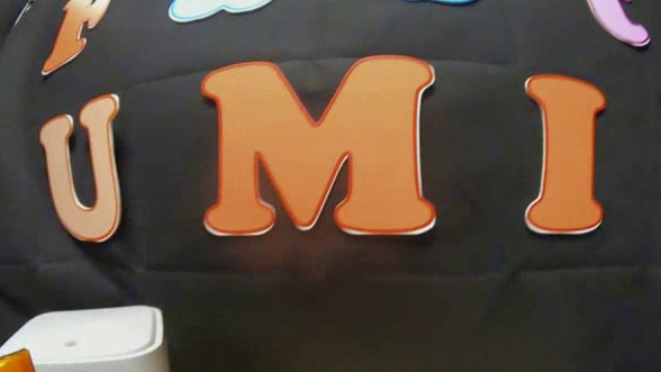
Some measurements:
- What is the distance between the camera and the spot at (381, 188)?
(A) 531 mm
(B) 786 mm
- A
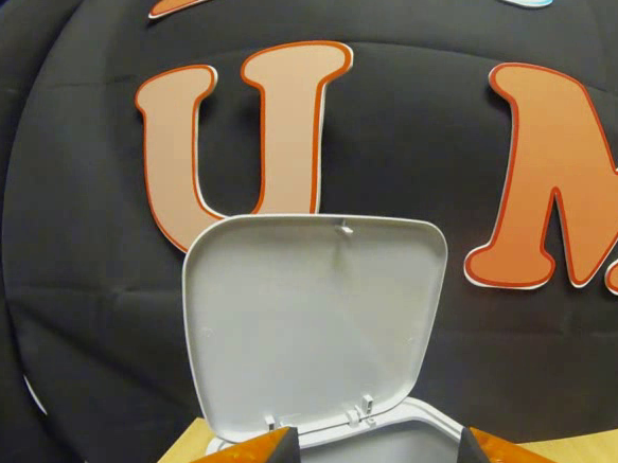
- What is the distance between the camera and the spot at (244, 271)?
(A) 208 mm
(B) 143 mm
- A
